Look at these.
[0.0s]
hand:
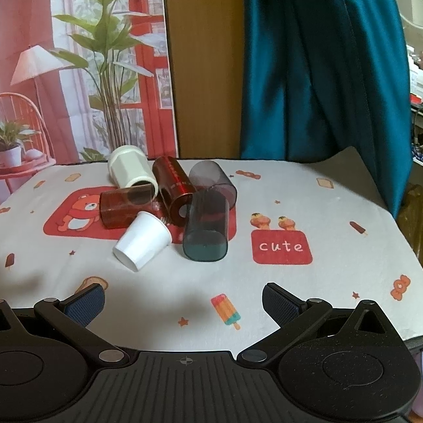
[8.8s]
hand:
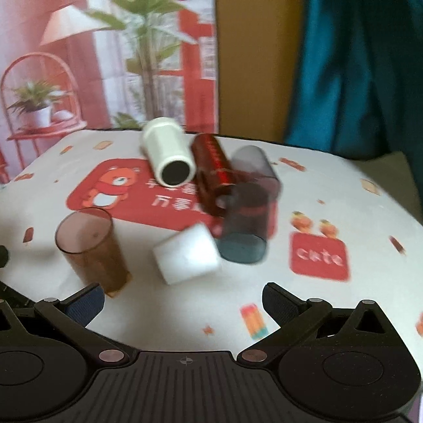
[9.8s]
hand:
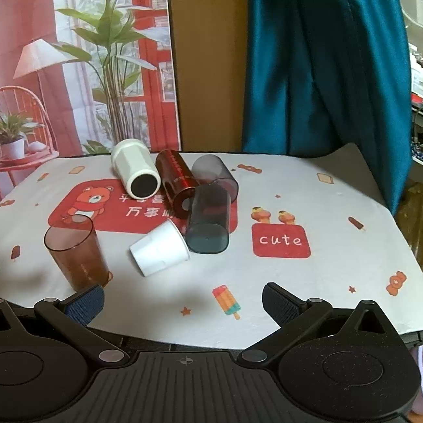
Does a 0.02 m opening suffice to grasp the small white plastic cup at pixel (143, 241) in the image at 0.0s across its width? no
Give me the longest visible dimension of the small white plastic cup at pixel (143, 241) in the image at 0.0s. 0.081 m
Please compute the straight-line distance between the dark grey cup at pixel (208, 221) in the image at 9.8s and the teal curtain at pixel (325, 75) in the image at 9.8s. 0.409 m
